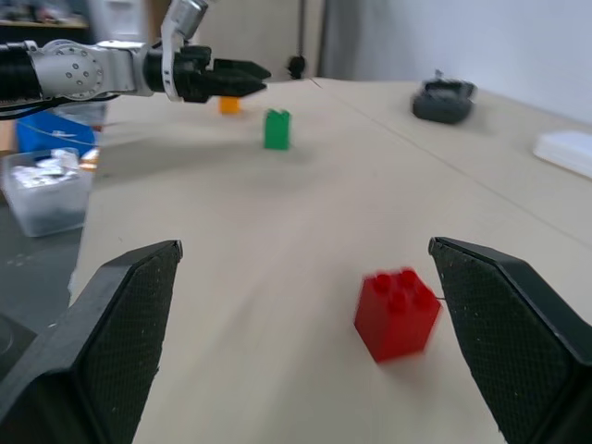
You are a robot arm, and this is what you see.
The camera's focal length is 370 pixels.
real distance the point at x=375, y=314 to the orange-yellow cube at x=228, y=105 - 438 mm
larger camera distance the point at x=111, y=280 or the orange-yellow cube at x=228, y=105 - the orange-yellow cube at x=228, y=105
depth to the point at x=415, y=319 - 184 mm
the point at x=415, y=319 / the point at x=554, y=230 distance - 225 mm
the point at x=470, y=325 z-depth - 83 mm
